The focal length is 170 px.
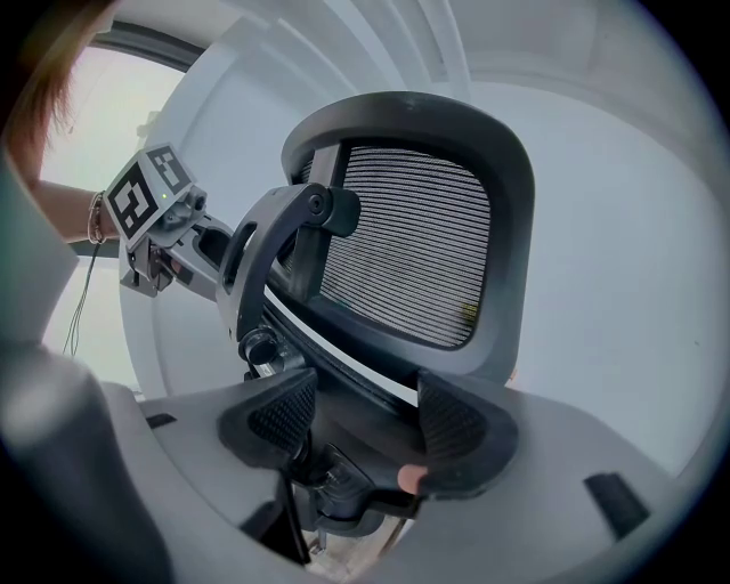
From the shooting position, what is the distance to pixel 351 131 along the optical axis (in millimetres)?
100

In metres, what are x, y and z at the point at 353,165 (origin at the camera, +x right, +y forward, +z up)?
(-0.010, 0.113, 0.093)

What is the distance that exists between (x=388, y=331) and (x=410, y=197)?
0.087 metres

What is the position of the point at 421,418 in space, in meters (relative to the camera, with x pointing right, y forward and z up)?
(0.030, 0.079, -0.070)

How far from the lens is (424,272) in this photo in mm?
105

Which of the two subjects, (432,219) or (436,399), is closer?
(436,399)

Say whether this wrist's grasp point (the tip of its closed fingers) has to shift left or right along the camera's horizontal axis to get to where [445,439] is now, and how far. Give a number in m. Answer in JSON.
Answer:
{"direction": "right", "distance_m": 0.043}

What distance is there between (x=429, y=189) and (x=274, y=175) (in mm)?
717

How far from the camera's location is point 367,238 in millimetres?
116

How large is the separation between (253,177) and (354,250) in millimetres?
706

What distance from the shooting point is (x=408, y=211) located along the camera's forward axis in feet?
0.344

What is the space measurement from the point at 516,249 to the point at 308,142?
6.87 inches

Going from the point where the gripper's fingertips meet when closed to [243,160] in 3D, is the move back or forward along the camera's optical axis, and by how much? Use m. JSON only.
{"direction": "forward", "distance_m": 0.381}

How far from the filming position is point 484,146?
0.073m

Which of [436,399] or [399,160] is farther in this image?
[399,160]

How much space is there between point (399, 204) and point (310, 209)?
58 millimetres

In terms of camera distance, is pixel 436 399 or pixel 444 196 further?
pixel 444 196

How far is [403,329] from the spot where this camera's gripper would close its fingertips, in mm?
42

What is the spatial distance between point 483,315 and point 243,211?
2.513ft

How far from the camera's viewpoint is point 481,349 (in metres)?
0.091

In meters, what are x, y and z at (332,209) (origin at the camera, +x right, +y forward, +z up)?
(-0.022, 0.108, 0.054)

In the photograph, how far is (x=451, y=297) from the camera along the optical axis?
101mm

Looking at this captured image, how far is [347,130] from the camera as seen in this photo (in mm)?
101

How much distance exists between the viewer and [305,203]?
10.1cm

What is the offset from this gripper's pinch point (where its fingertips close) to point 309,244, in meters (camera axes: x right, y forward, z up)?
(-0.033, 0.010, 0.085)
